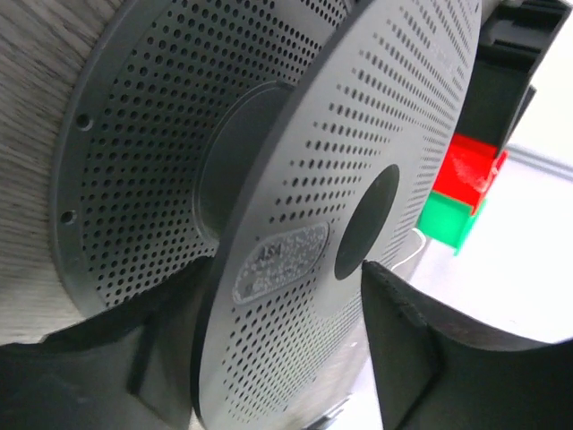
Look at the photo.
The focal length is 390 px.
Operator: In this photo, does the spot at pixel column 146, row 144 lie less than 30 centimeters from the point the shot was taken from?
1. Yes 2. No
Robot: 1
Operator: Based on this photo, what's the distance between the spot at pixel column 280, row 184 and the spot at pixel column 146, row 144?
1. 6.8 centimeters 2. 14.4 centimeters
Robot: 1
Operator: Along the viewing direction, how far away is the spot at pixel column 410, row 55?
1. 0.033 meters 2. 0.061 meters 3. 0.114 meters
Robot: 3
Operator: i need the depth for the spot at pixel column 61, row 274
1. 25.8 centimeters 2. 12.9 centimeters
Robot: 2
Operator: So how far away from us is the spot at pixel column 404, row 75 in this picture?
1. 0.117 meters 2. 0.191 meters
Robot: 1
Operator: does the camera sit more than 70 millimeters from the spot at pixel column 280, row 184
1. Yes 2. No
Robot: 1
